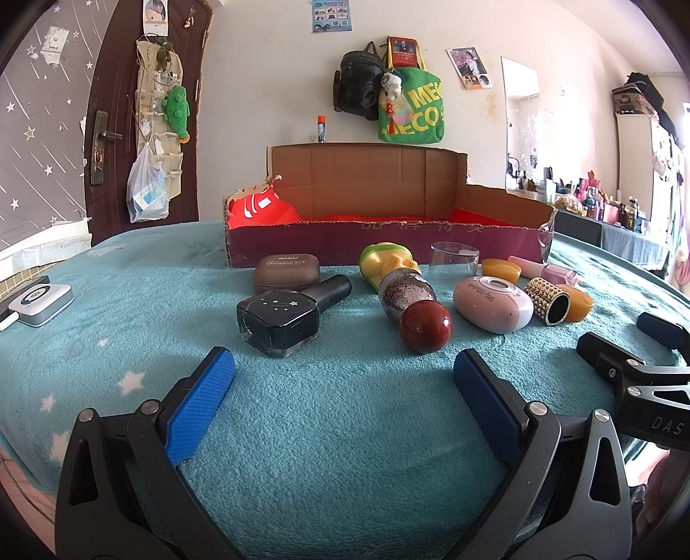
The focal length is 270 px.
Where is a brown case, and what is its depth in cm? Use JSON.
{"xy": [296, 271], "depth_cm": 18.1}
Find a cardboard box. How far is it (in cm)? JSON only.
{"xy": [362, 179], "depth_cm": 45.6}
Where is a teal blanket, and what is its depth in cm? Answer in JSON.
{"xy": [350, 448], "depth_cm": 7.3}
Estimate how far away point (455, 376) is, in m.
0.101
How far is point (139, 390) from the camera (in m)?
0.083
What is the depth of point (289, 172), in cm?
44.0
